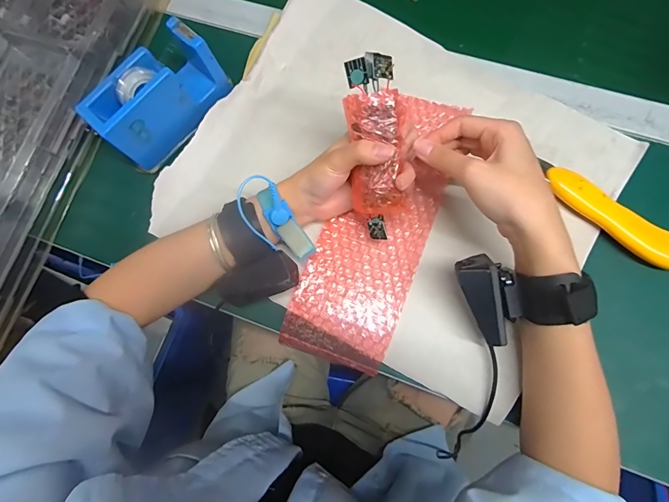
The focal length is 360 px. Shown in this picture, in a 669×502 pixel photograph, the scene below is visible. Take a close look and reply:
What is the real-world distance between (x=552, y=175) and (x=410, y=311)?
0.603 ft

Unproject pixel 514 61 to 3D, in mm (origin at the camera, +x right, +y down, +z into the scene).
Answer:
(199, -210, 402)

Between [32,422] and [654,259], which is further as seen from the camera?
[654,259]

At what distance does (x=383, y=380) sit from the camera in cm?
56.9

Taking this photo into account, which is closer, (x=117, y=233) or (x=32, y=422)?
(x=32, y=422)

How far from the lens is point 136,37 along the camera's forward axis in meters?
0.414

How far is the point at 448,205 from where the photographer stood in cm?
35.2

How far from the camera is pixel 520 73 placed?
0.378 m

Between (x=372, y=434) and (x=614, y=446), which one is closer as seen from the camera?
(x=614, y=446)

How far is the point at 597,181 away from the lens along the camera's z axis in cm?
35.0

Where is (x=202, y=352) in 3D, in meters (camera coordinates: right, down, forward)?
(-0.361, 0.277, 0.994)

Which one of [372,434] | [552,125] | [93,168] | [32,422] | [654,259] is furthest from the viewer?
[372,434]

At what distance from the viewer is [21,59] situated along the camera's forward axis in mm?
396

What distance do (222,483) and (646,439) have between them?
1.165 feet

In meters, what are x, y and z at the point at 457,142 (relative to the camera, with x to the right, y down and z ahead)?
(0.104, -0.092, 0.306)

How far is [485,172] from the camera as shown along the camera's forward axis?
250 millimetres

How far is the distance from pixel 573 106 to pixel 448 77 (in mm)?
129

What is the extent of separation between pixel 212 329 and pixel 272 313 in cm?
72.2

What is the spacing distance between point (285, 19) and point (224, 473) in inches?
17.32

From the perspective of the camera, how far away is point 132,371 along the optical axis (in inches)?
11.78

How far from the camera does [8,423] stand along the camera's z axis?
0.716ft

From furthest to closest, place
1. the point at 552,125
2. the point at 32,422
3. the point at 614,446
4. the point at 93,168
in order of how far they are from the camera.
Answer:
the point at 93,168
the point at 552,125
the point at 614,446
the point at 32,422

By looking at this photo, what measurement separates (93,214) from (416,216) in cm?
36.5
